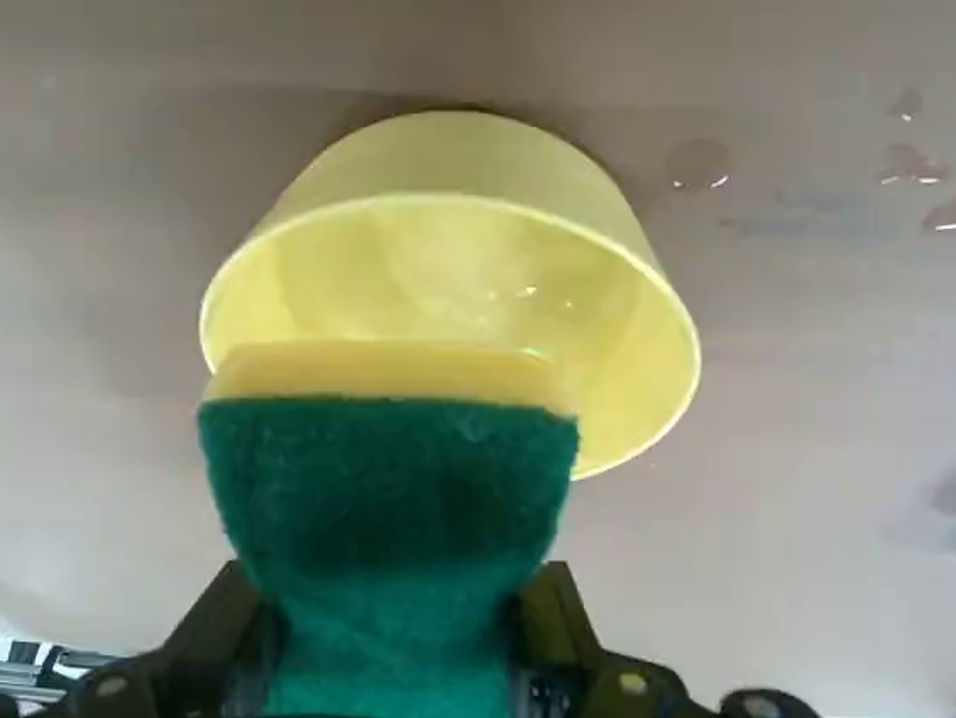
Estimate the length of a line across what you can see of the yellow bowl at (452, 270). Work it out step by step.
Physical size ≈ 9.1 cm
Edges: (266, 216), (698, 344)
Size in pixels = √((698 − 266)² + (344 − 216)²) = 451 px
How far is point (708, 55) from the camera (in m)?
0.134
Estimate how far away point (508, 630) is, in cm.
12.3
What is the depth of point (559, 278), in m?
0.183
